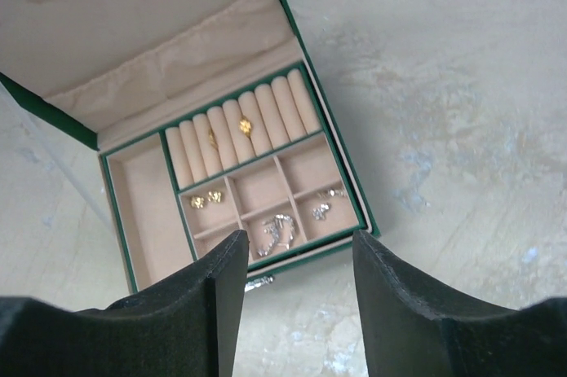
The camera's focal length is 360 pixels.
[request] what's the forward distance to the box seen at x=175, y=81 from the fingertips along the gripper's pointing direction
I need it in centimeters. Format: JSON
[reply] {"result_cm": 20.1}
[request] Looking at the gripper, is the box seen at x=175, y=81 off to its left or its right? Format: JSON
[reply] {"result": "left"}
